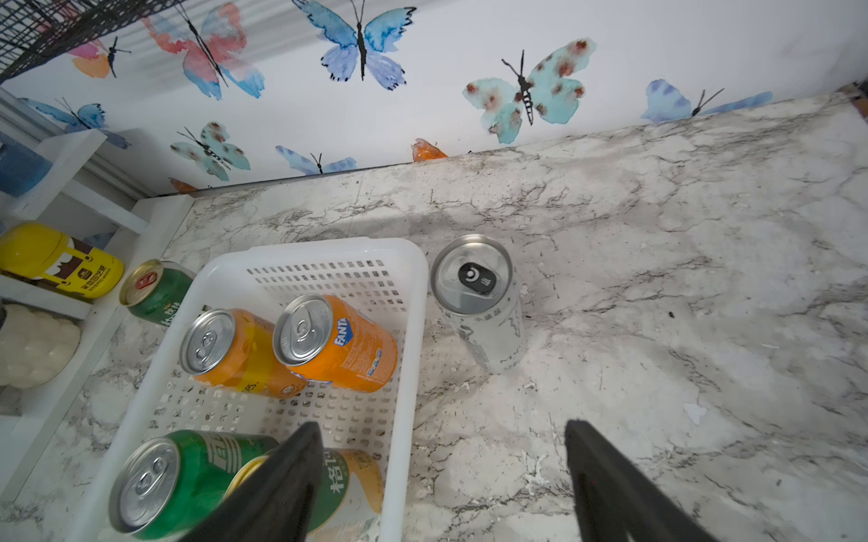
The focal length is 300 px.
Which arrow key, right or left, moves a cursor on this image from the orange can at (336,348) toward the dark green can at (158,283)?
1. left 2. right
1. left

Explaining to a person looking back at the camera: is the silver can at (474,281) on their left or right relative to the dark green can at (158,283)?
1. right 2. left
2. left

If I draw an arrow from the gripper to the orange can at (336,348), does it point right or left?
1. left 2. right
1. left

